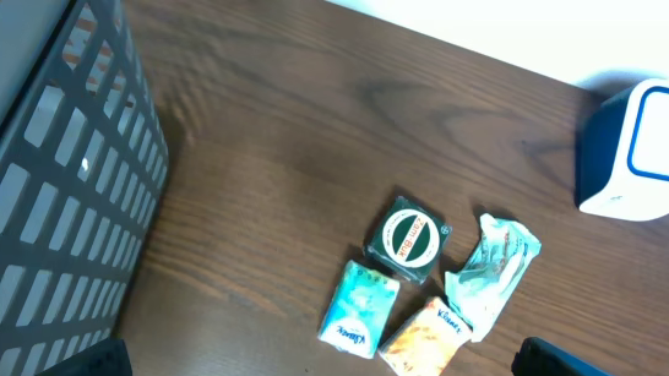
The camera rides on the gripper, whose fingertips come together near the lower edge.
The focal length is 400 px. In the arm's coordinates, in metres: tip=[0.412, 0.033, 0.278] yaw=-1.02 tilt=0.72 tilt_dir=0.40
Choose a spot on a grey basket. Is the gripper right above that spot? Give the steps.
Grey basket: pixel (42, 184)
Spot straight below the gripper: (278, 335)
Error right in the image: about -0.107 m
Error up in the image: about 0.065 m
Image right, in the arm's axes = (cos(yaw), sin(yaw)) = (cos(-1.02), sin(-1.02)) = (0.523, -0.852)
Image up, in the arm's axes = (-sin(yaw), cos(yaw)) = (0.852, 0.523)
Move = error right * image right + error up * image up = -0.107 * (0.523, -0.852) + 0.065 * (0.852, 0.523) = (-0.001, 0.125) m
New position = tip + move = (0.412, 0.033) + (-0.001, 0.125) = (0.411, 0.158) m
Length of the move = sqrt((-0.001)^2 + 0.125^2) = 0.125 m
Lined up (within 0.02 m)? 0.125 >= 0.02, so no
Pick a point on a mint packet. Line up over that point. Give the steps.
Mint packet: pixel (478, 288)
Spot straight below the gripper: (278, 335)
Error right in the image: about 0.178 m
Error up in the image: about 0.042 m
Image right, in the arm's axes = (cos(yaw), sin(yaw)) = (cos(-1.02), sin(-1.02)) = (0.523, -0.852)
Image up, in the arm's axes = (-sin(yaw), cos(yaw)) = (0.852, 0.523)
Move = error right * image right + error up * image up = 0.178 * (0.523, -0.852) + 0.042 * (0.852, 0.523) = (0.129, -0.130) m
New position = tip + move = (0.412, 0.033) + (0.129, -0.130) = (0.541, -0.097) m
Length of the move = sqrt(0.129^2 + (-0.130)^2) = 0.183 m
Lined up already (within 0.02 m)? 0.183 >= 0.02, so no
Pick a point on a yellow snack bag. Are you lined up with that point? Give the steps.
Yellow snack bag: pixel (420, 348)
Spot straight below the gripper: (278, 335)
Error right in the image: about 0.124 m
Error up in the image: about -0.010 m
Image right, in the arm's axes = (cos(yaw), sin(yaw)) = (cos(-1.02), sin(-1.02)) = (0.523, -0.852)
Image up, in the arm's axes = (-sin(yaw), cos(yaw)) = (0.852, 0.523)
Move = error right * image right + error up * image up = 0.124 * (0.523, -0.852) + (-0.010) * (0.852, 0.523) = (0.056, -0.111) m
New position = tip + move = (0.412, 0.033) + (0.056, -0.111) = (0.468, -0.078) m
Length of the move = sqrt(0.056^2 + (-0.111)^2) = 0.124 m
Lined up (within 0.02 m)? 0.124 >= 0.02, so no
